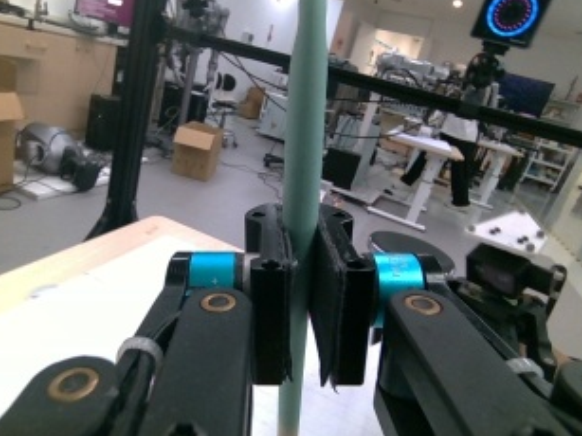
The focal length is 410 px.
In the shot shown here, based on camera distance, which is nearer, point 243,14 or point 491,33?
point 491,33

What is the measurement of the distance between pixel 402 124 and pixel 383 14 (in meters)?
1.94

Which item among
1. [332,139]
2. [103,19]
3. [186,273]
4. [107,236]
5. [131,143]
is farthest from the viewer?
[332,139]

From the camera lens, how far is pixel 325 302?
0.288 ft

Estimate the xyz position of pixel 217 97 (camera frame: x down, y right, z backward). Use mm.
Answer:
(-1205, -748, -4067)

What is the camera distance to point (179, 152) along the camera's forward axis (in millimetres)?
2964

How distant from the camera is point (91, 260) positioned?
0.59 m

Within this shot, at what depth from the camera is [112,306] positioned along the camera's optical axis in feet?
1.66

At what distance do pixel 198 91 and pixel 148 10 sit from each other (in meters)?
2.52

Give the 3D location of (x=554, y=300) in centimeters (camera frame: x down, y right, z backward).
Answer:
(6.1, 19.3, -32.0)

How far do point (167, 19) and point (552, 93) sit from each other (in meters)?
5.31

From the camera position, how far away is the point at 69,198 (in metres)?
2.16

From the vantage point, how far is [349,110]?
12.468ft

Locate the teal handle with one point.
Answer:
(304, 133)

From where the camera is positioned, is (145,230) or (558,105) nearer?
(145,230)

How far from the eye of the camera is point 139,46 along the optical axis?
128.9 cm

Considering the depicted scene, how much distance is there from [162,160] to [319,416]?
3.08m

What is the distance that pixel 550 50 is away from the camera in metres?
5.05
